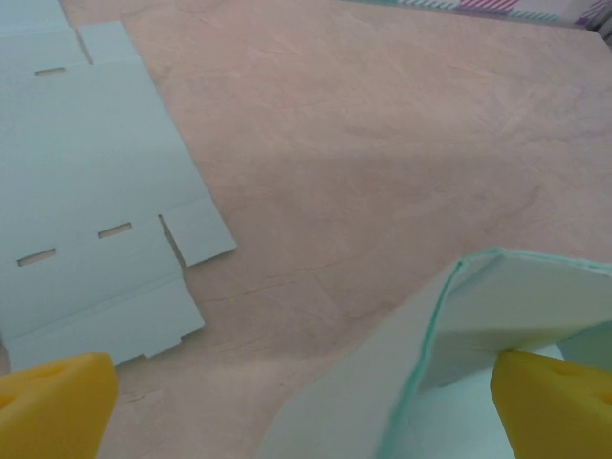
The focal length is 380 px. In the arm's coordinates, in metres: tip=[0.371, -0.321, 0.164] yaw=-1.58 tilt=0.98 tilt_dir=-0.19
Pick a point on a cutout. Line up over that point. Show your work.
Cutout: at (32, 258)
Spot straight below the gripper: (237, 409)
Gap right in the image ~ -0.128 m
Gap up in the image ~ 0.080 m
Image right, in the arm's axes = (cos(yaw), sin(yaw)) = (cos(-1.58), sin(-1.58)) = (-0.009, -1.000)
Image up, in the arm's axes = (-sin(yaw), cos(yaw)) = (1.000, -0.009)
Move = gap right * image right + gap up * image up = -0.128 * (-0.009, -1.000) + 0.080 * (1.000, -0.009) = (0.081, 0.127) m
New position = tip + move = (0.371, -0.321) + (0.081, 0.127) = (0.452, -0.194) m
Distance to move = sqrt(0.081**2 + 0.127**2) = 0.151 m
Lined up before the move (within 0.02 m)? 0.151 >= 0.02, so no
